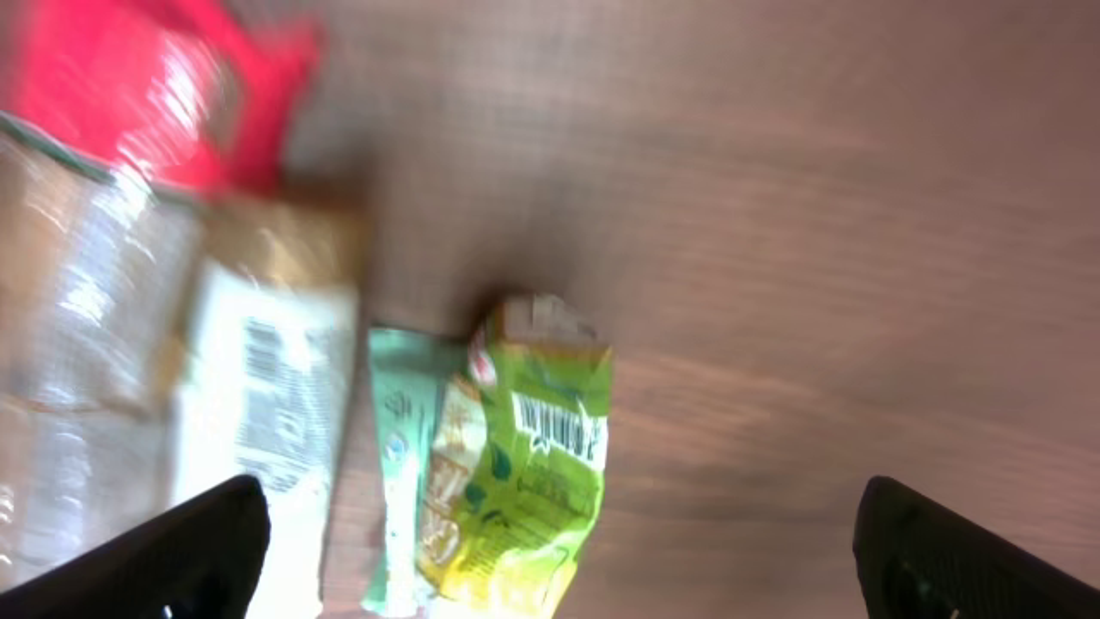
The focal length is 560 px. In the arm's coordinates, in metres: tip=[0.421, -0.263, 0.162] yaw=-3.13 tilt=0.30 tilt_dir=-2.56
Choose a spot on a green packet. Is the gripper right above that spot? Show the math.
Green packet: pixel (513, 497)
Spot straight below the gripper: (458, 281)
Error right in the image: about 0.011 m
Error up in the image: about -0.064 m
Image right, in the arm's axes = (cos(yaw), sin(yaw)) = (cos(-3.13), sin(-3.13)) = (-1.000, -0.012)
Image up, in the arm's axes = (-sin(yaw), cos(yaw)) = (0.012, -1.000)
Move = error right * image right + error up * image up = 0.011 * (-1.000, -0.012) + (-0.064) * (0.012, -1.000) = (-0.012, 0.064) m
Goal = tip + move = (0.421, -0.263) + (-0.012, 0.064) = (0.409, -0.199) m
Length of the move = sqrt((-0.012)^2 + 0.064^2) = 0.065 m
Lined up (within 0.02 m)? 0.065 >= 0.02, so no
